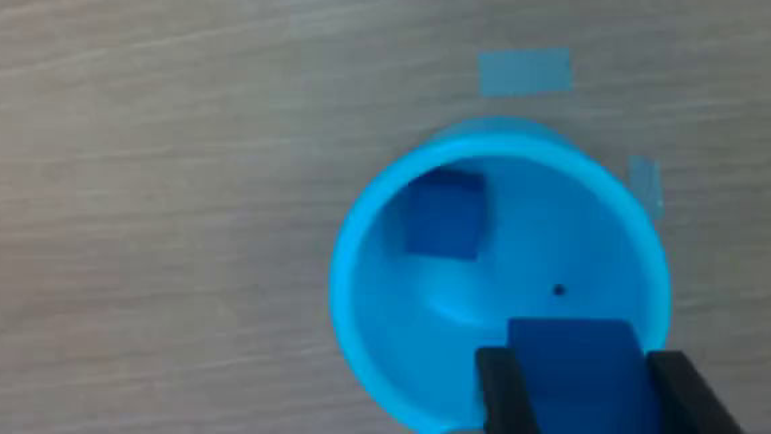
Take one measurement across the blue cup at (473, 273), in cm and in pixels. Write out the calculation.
Real size ≈ 9.9 cm
Edges: (336, 334), (636, 201)
Size in the image = sqrt((636 - 336)^2 + (334 - 201)^2) = 328 px
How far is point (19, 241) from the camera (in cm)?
33.5
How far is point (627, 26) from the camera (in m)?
0.294
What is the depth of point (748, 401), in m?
0.315
